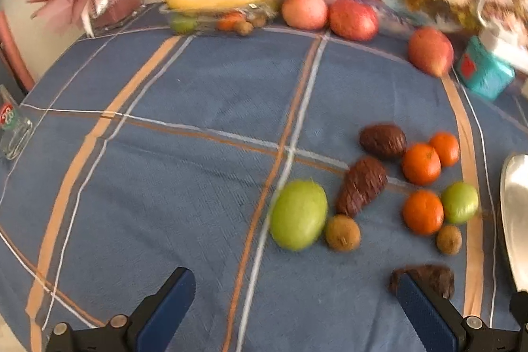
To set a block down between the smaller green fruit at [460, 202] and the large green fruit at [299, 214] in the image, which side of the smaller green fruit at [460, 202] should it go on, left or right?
Left.
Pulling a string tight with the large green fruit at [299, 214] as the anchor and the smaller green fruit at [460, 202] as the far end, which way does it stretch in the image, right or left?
Right.
